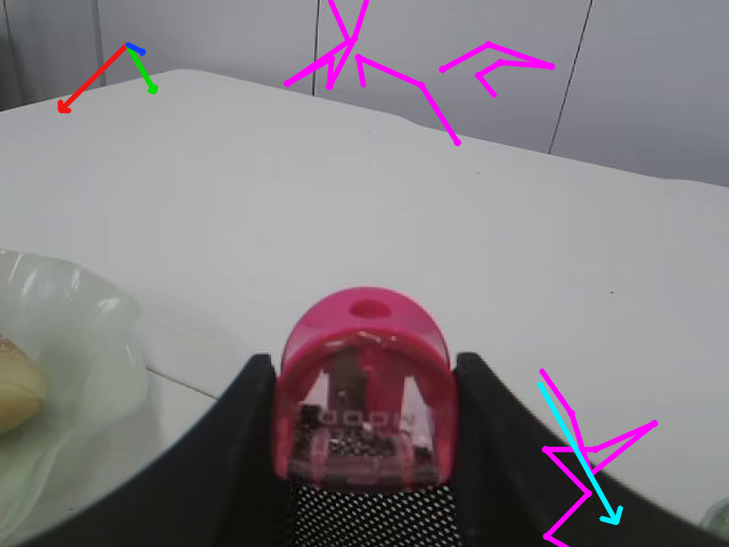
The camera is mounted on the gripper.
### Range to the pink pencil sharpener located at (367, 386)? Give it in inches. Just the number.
3.9

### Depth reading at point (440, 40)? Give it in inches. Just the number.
34.2

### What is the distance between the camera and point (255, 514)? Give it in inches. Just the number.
3.6

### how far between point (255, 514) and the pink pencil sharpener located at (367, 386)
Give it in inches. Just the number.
1.1

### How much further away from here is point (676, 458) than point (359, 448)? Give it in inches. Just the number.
8.5

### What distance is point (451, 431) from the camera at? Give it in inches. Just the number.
4.0

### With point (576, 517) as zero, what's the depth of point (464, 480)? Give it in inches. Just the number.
1.4

